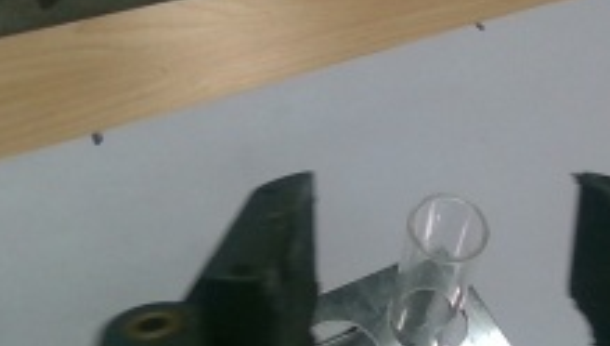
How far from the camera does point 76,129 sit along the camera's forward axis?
29.2cm

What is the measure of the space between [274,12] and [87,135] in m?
0.135

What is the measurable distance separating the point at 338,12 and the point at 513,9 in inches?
4.29

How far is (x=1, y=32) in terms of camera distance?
132.1cm

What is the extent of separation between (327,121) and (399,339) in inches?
6.06

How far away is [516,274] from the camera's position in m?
0.225

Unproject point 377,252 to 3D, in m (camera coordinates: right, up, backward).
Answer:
(0.028, -0.031, -0.231)

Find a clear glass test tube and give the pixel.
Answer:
(441, 258)

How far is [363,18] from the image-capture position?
352 millimetres

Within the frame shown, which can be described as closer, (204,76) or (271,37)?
(204,76)

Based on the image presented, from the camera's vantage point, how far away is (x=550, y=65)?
0.302m

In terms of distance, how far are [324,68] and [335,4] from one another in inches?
3.13

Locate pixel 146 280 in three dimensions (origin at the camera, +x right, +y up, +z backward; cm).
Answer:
(-5.6, -3.9, -22.2)

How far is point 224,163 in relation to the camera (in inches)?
10.12

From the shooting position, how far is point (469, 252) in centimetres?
10.4

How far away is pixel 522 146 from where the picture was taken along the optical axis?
0.267 meters

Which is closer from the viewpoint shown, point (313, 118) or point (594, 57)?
point (313, 118)

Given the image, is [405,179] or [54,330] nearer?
[54,330]
